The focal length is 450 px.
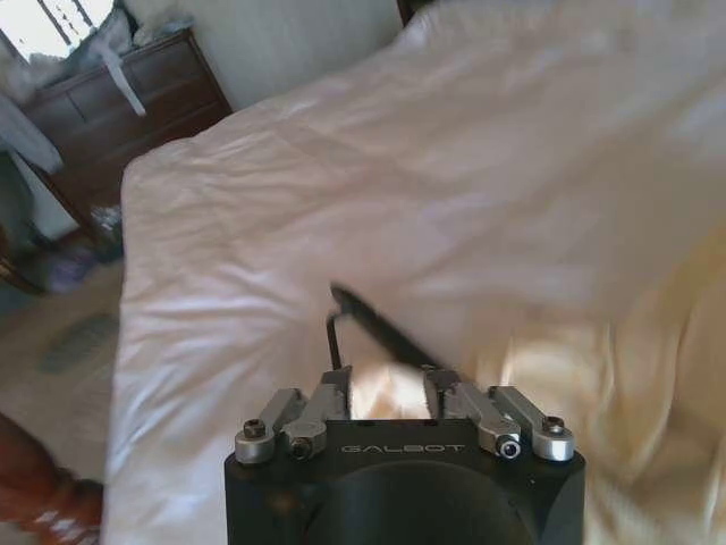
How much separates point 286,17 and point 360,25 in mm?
579

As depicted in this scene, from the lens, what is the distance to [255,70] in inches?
127.08

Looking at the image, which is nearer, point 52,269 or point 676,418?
point 676,418

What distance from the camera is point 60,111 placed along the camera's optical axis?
244.3 centimetres

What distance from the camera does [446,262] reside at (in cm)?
52.1

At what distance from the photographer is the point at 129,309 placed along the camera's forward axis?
0.687 meters

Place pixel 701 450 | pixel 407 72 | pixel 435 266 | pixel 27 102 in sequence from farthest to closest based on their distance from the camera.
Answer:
pixel 27 102
pixel 407 72
pixel 435 266
pixel 701 450

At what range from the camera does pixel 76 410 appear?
1.601 meters

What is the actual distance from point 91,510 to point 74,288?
230.8 cm

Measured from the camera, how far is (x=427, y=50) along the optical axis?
137.6cm

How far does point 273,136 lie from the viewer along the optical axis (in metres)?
1.142

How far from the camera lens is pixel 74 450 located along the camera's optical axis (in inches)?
56.50

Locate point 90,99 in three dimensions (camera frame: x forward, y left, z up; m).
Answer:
(2.472, 1.534, 1.003)

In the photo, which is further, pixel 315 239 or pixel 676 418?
pixel 315 239

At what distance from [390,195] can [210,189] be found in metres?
0.505

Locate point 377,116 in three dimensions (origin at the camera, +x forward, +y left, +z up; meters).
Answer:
(1.007, -0.027, 0.367)

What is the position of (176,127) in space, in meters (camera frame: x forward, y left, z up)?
(2.725, 1.156, 0.927)

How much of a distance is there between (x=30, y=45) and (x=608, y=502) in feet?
11.494

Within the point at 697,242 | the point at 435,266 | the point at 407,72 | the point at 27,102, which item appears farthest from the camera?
the point at 27,102

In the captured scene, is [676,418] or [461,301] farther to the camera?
[461,301]

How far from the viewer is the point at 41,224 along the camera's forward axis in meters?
3.046

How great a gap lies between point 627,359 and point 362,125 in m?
0.789

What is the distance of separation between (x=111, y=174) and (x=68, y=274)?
0.641 metres
